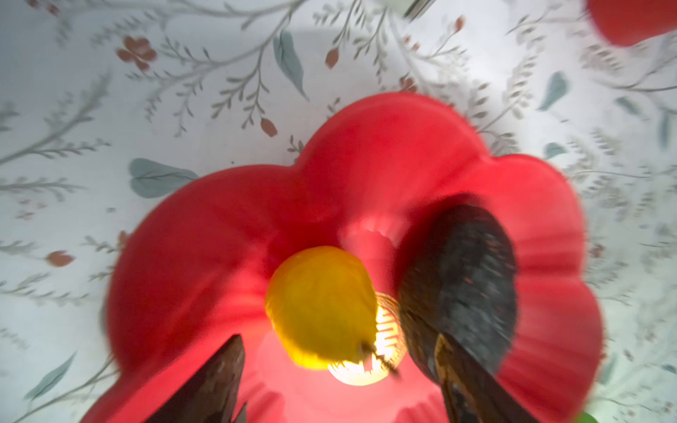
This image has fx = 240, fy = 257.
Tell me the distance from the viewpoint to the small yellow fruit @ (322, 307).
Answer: 9.8cm.
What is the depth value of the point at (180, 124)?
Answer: 11.7cm.
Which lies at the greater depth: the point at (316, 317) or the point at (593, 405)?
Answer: The point at (593, 405).
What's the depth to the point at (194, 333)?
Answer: 10.0cm.
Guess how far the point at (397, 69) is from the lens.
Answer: 14.0cm.
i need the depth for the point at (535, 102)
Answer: 16.8cm.
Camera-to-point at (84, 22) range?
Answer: 10.4cm.
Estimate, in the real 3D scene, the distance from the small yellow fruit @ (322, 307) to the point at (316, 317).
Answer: 0.4cm.
